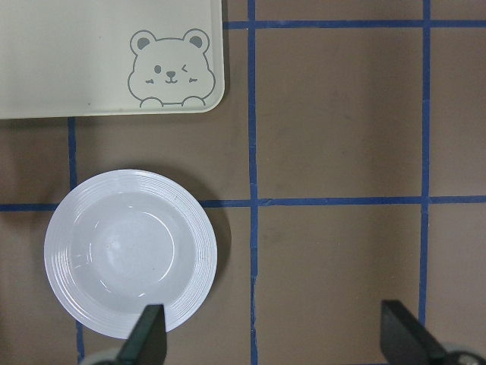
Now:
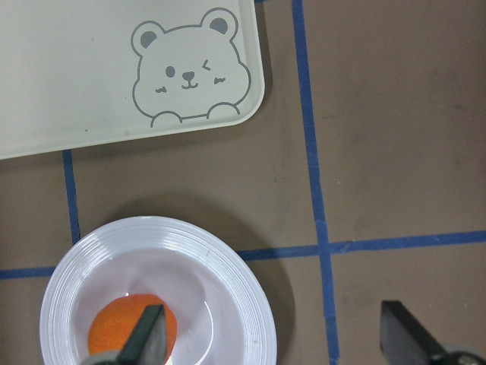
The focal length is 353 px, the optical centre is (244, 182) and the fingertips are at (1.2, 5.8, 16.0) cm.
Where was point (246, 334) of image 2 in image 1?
[197, 253]
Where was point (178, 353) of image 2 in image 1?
[146, 268]
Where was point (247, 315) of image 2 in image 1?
[199, 240]
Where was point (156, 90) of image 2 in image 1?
[145, 81]
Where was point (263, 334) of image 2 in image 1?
[208, 254]
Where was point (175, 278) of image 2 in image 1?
[149, 215]
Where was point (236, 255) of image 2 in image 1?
[195, 200]
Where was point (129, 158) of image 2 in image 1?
[121, 128]
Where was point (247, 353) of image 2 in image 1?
[196, 266]
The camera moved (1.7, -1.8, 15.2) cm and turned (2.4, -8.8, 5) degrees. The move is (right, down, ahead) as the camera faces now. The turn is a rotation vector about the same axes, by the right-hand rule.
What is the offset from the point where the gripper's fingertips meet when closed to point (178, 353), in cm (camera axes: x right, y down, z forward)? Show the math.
In image 1: (146, 268)
Lens distortion: small
Corrected for the turn = (146, 268) rotated by (-2.4, 8.8, -5) degrees = (210, 287)
Parallax in y = 287 - 353 = -66 px
Pixels from centre = 287 - 182 = 105 px
Depth = (focal length · move down - pixels from centre · move ahead) / parallax = (353 · (-1.8) - 105 · 15.2) / (-66) = (-635.4 - 1596) / (-66) = -2231.4 / (-66) = 33.8 cm
Right of the camera = (x - centre x) · depth / focal length = (178 - 244) · 33.8 / 353 = -6.3 cm
Down from the camera = (y - centre y) · depth / focal length = (353 - 182) · 33.8 / 353 = 16.4 cm
From the fingertips = (right, down, depth) - fingertips = (-6.3, 16.4, 33.8) - (1.2, 5.8, 16.0) = (-7.5, 10.6, 17.8) cm
Would closing now pinch that exact spot? no
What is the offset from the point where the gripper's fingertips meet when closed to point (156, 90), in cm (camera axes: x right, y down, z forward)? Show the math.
In image 1: (145, 81)
Lens distortion: small
Corrected for the turn = (145, 81) rotated by (-2.4, 8.8, -5) degrees = (195, 106)
Parallax in x = 195 - 156 = 39 px
Pixels from centre = 195 - 244 = -49 px
Depth = (focal length · move right - pixels from centre · move ahead) / parallax = (353 · 1.7 - (-49) · 15.2) / 39 = (600.1 - (-744.8)) / 39 = 1344.9 / 39 = 34.5 cm
Right of the camera = (x - centre x) · depth / focal length = (156 - 244) · 34.5 / 353 = -8.6 cm
Down from the camera = (y - centre y) · depth / focal length = (90 - 182) · 34.5 / 353 = -9.0 cm
From the fingertips = (right, down, depth) - fingertips = (-8.6, -9.0, 34.5) - (1.2, 5.8, 16.0) = (-9.8, -14.8, 18.5) cm
Would closing now pinch that exact spot? no
